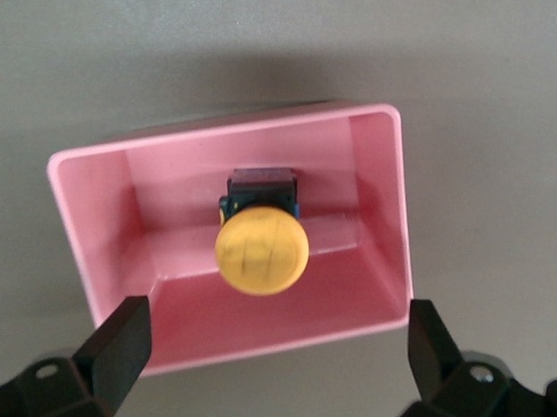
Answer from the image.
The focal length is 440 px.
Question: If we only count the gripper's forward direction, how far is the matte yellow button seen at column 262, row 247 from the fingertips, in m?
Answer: Around 0.018 m

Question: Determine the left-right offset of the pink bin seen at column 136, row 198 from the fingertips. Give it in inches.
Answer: 3.5 in to the left

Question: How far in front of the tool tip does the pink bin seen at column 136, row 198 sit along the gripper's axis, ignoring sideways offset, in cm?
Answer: Around 8.7 cm

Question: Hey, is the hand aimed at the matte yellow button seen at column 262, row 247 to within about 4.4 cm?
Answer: Yes

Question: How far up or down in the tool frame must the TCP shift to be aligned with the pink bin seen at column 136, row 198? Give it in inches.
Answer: 0.9 in up

